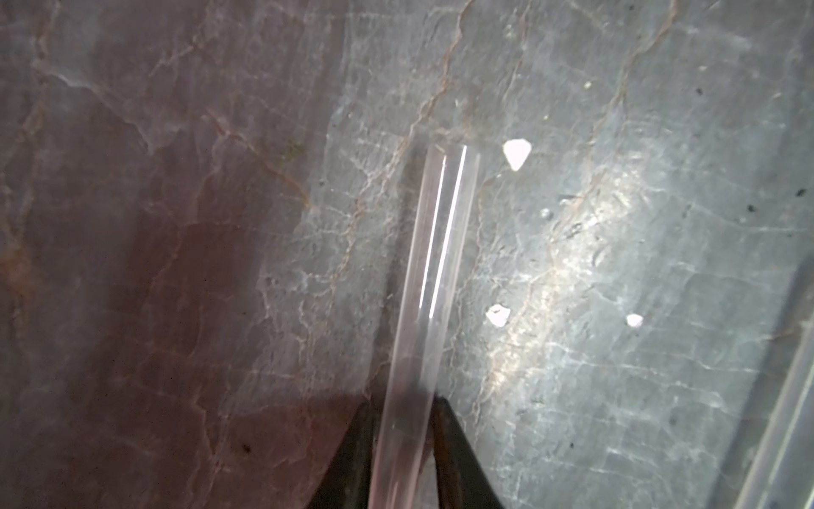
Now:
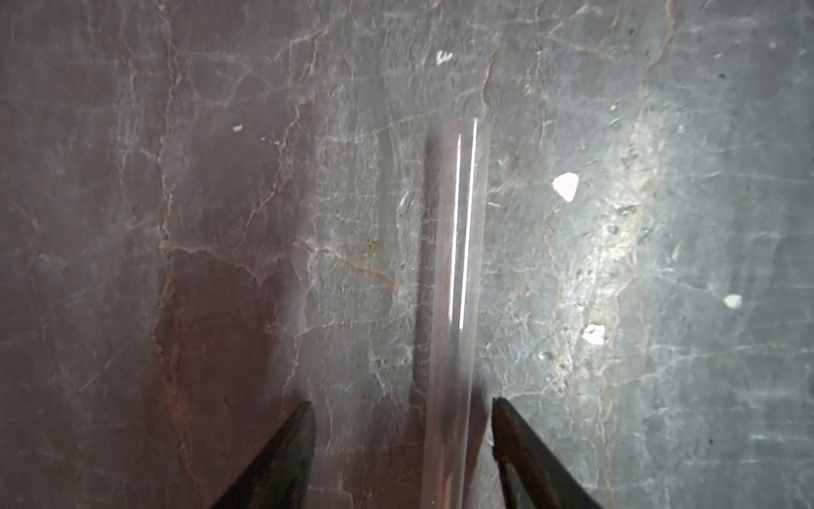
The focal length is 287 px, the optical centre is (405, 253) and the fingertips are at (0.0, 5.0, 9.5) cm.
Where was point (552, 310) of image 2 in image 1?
[464, 278]
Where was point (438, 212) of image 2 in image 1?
[375, 136]
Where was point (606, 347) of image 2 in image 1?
[505, 331]
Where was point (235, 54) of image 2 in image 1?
out of view
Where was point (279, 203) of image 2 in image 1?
[195, 63]
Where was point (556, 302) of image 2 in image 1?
[470, 271]
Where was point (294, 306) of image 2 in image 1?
[187, 191]
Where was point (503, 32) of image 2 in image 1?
out of view
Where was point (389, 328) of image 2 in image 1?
[290, 248]
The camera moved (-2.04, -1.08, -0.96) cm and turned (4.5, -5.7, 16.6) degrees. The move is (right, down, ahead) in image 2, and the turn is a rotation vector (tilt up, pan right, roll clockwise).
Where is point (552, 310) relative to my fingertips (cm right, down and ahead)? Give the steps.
In image 1: (464, 278)
Lens distortion: small
Without the rotation = (464, 278) rotated by (-4.5, 5.7, -16.6) degrees = (503, 279)
Shift in x = 503 - 552 = -49 px
Pixels from centre = 503 - 405 = 98 px
Depth = (focal length · move right - pixels from centre · move ahead) / shift = (287 · (-2.04) - 98 · (-0.96)) / (-49) = (-585.48 - (-94.08)) / (-49) = -491.4 / (-49) = 10.0 cm
Right of the camera = (x - centre x) · depth / focal length = (552 - 405) · 10.0 / 287 = 5.1 cm
Down from the camera = (y - centre y) · depth / focal length = (310 - 253) · 10.0 / 287 = 2.0 cm
From the fingertips = (right, down, depth) - fingertips = (5.1, 2.0, 10.0) - (0.0, 5.0, 9.5) = (5.1, -3.0, 0.5) cm
Between the fingers? no
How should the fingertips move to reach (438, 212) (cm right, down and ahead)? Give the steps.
In image 1: (375, 136)
Lens distortion: small
Without the rotation = (375, 136) rotated by (-4.5, 5.7, -16.6) degrees = (376, 171)
Shift in x = 376 - 438 = -62 px
Pixels from centre = 376 - 405 = -29 px
Depth = (focal length · move right - pixels from centre · move ahead) / shift = (287 · (-2.04) - (-29) · (-0.96)) / (-62) = (-585.48 - 27.84) / (-62) = -613.32 / (-62) = 9.9 cm
Right of the camera = (x - centre x) · depth / focal length = (438 - 405) · 9.9 / 287 = 1.1 cm
Down from the camera = (y - centre y) · depth / focal length = (212 - 253) · 9.9 / 287 = -1.4 cm
From the fingertips = (right, down, depth) - fingertips = (1.1, -1.4, 9.9) - (0.0, 5.0, 9.5) = (1.1, -6.4, 0.4) cm
Between the fingers? no
